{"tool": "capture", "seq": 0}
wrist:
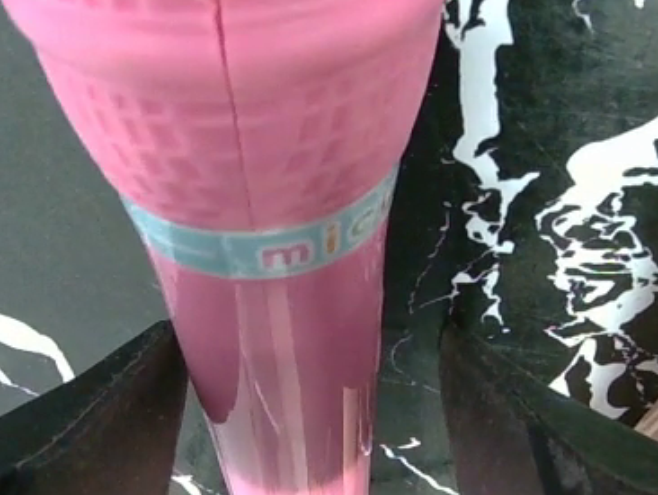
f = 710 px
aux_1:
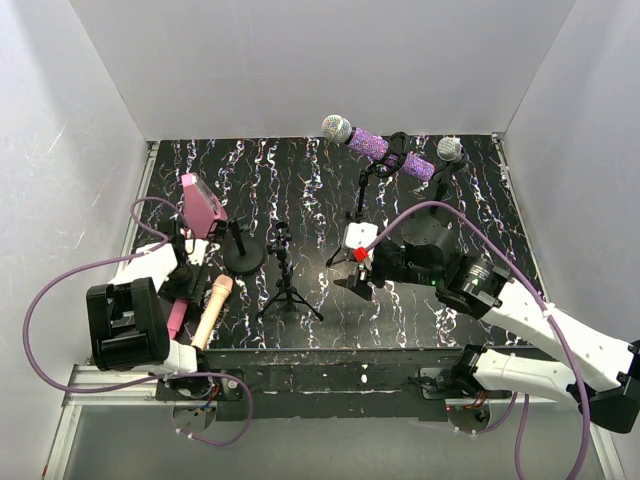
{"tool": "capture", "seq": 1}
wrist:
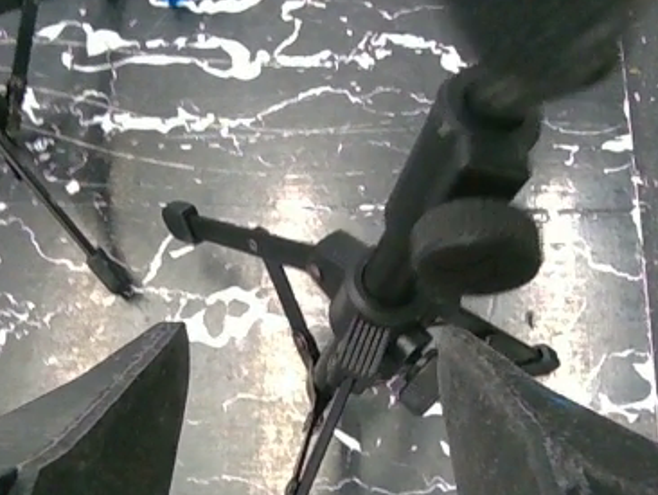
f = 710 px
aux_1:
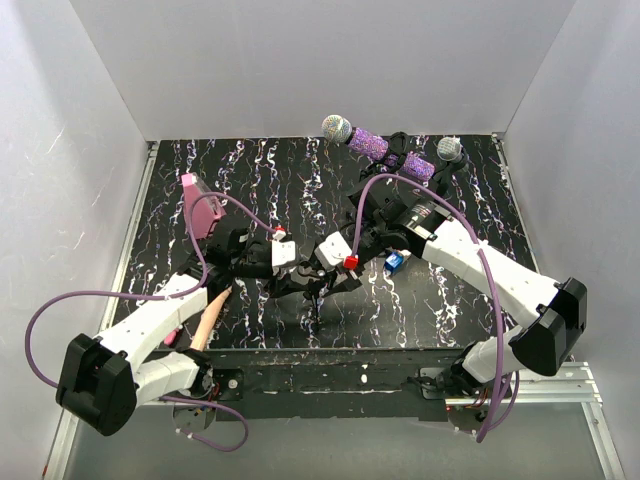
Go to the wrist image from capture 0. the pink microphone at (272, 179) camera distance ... 8 centimeters
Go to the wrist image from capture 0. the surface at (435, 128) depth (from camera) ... 11 centimeters
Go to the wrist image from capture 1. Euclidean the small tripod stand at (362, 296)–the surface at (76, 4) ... 26 centimeters
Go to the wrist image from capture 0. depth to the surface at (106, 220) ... 14 centimeters
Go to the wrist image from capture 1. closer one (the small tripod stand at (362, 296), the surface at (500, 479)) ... the surface at (500, 479)
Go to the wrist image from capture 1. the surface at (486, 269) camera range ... 13 centimeters
